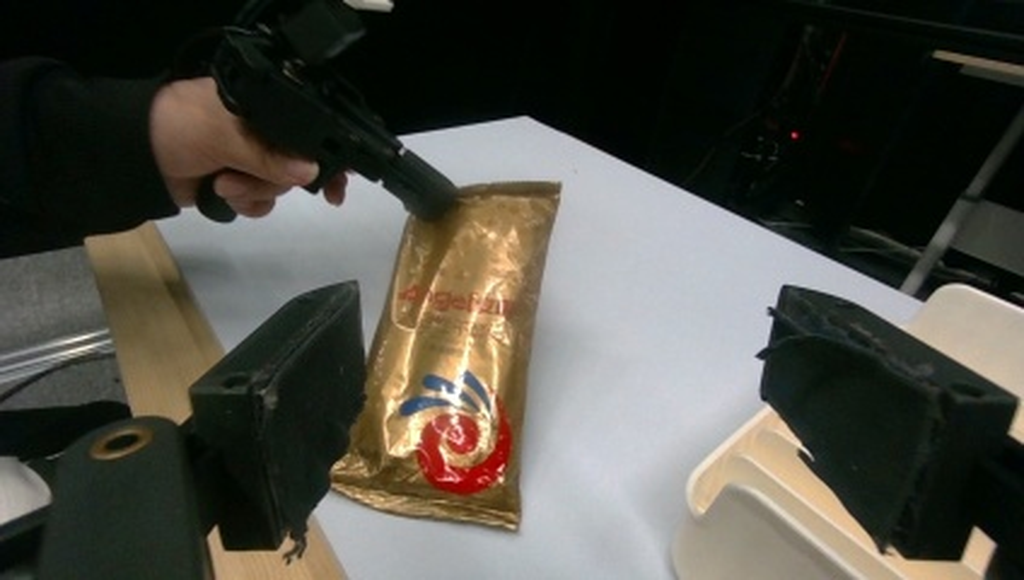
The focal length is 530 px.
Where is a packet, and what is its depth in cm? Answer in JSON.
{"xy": [428, 465], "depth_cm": 24.8}
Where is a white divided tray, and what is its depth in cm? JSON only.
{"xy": [774, 528], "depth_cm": 17.0}
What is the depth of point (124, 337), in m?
0.347
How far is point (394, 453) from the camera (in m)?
0.250
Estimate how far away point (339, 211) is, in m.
0.485
